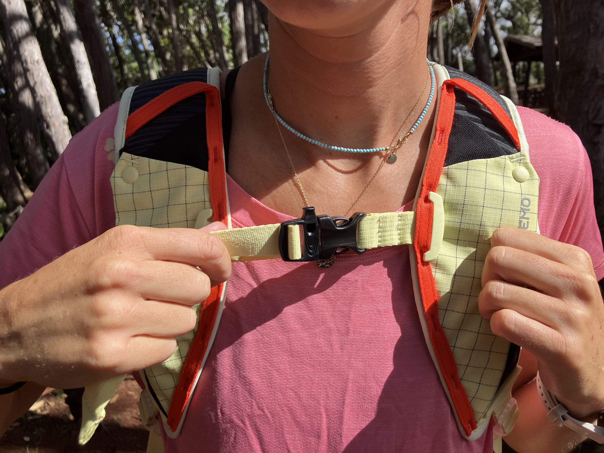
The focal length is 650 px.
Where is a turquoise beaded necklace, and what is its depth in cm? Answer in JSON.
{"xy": [341, 148], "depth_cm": 48.6}
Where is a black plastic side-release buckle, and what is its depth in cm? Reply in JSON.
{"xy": [322, 235], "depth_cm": 43.2}
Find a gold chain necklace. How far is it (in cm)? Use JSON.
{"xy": [388, 157], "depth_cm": 48.7}
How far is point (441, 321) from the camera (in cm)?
44.7
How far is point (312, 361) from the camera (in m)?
0.446
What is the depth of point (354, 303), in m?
0.449
